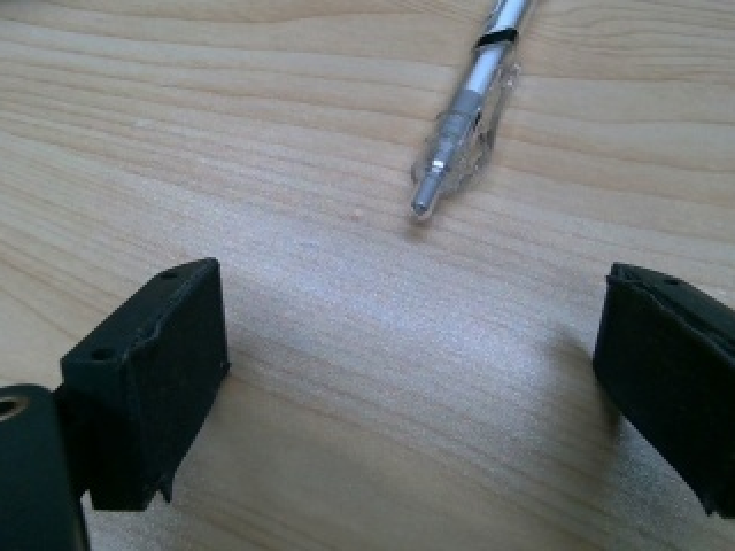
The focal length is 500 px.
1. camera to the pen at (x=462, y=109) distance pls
About 12.1cm.
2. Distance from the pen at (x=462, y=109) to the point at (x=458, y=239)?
Approximately 3.3cm.
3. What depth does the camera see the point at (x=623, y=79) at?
Close to 14.0cm.
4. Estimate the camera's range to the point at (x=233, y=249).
Approximately 11.4cm.
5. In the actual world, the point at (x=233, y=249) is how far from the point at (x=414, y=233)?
It comes to 4.2cm.
